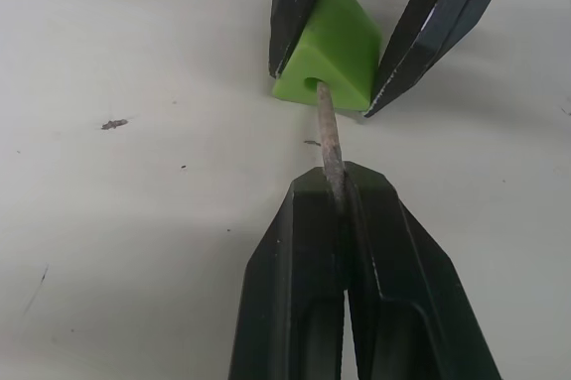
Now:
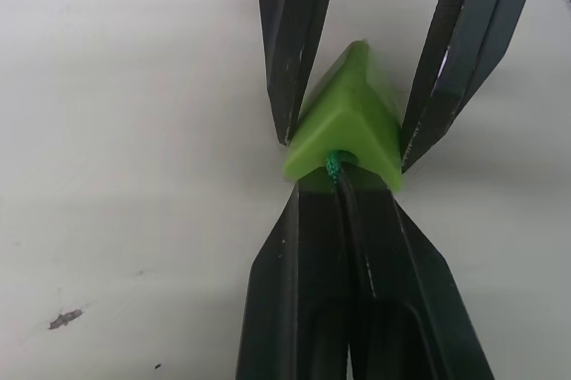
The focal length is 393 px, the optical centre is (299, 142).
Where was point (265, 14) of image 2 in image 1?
out of view
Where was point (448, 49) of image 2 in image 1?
[435, 6]
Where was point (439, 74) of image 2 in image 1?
[422, 28]
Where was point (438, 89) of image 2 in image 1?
[418, 42]
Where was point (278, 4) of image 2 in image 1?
out of view
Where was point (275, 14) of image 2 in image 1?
out of view
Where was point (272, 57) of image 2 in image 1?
out of view
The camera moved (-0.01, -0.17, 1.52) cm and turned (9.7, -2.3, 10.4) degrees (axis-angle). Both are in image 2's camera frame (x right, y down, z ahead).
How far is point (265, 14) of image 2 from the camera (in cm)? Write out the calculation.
Match in image 1: out of view, so can't triangulate
Estimated depth ≈ 10.0 cm
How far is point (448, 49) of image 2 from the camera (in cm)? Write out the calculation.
Match in image 1: (435, 6)
Lens distortion: small
Without the rotation = (435, 6) rotated by (-9.7, 2.3, -10.4) degrees = (426, 53)
Shift in x = 426 - 448 = -22 px
Pixels from centre = 426 - 299 = 127 px
Depth = (focal length · move right - pixels from centre · move ahead) / shift = (393 · (-0.01) - 127 · 1.52) / (-22) = (-3.93 - 193.04) / (-22) = -196.97 / (-22) = 9.0 cm
